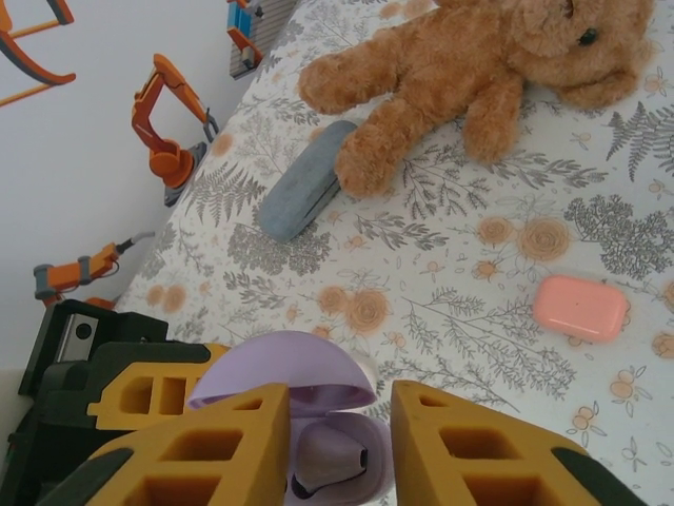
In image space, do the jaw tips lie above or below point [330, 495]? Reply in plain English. In the frame, the jaw tips are above point [330, 495].
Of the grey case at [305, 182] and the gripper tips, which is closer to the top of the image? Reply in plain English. The grey case at [305, 182] is nearer the top of the image than the gripper tips.
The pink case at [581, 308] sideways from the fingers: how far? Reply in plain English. 7.1 in to the right or so.
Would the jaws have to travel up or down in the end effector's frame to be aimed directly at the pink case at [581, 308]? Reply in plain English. You'd move down.
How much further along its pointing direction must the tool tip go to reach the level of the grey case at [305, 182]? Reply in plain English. Looks like 15.0 in.
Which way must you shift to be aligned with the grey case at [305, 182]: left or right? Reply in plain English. Pretty sure it's left.
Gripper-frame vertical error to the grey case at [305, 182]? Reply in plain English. It's 2.5 in down in the gripper's frame.
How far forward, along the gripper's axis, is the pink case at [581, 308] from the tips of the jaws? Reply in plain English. That'd be 7.4 in.
